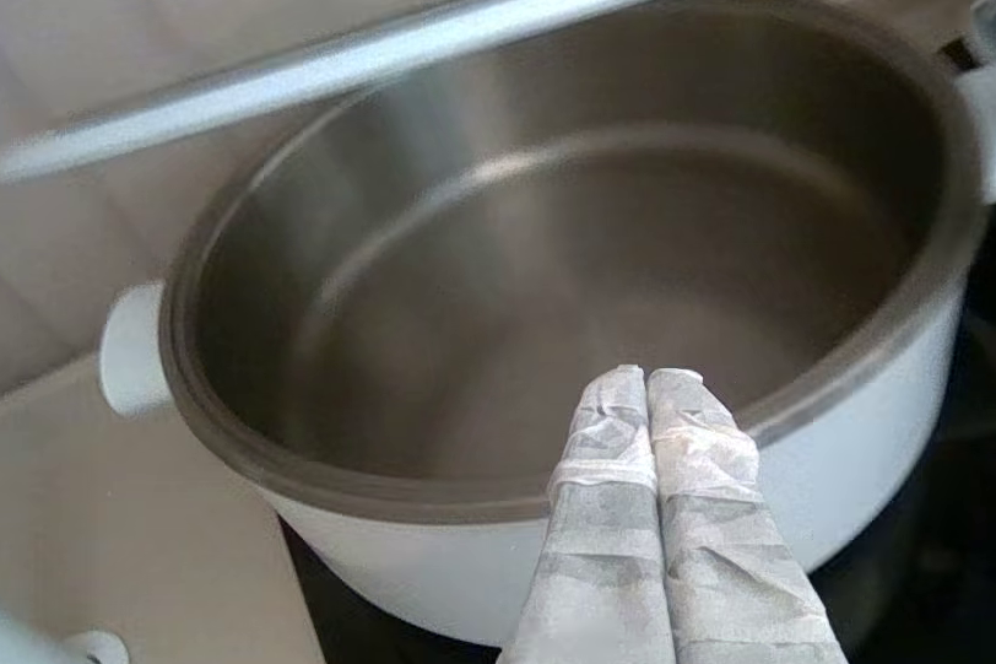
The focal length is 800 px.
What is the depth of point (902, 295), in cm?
24.4
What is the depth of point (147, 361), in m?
0.343
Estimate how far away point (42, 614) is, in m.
0.394
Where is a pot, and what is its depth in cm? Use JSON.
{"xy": [672, 188], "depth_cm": 44.6}
